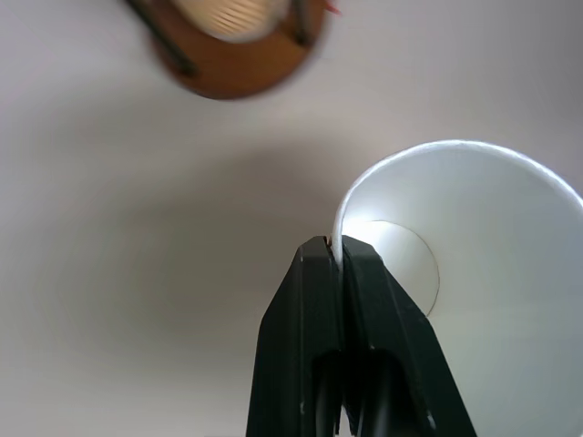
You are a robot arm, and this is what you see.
Do you think the spot at pixel (453, 145) or the spot at pixel (236, 75) is closer to the camera?

the spot at pixel (453, 145)

How far does the spot at pixel (383, 225) lie from the point of view of this shot?

144 millimeters

Are the camera and the spot at pixel (563, 191) separated by more than 30 millimeters? (Y/N)

Y

Depth to the spot at pixel (264, 94), please.

210 millimeters

So how far away from us is the spot at pixel (263, 350) in this picture?

61 millimeters

distance camera the spot at pixel (373, 309)

64 millimeters

Tell me the distance between the spot at pixel (453, 145) and the spot at pixel (563, 191).

25 millimeters

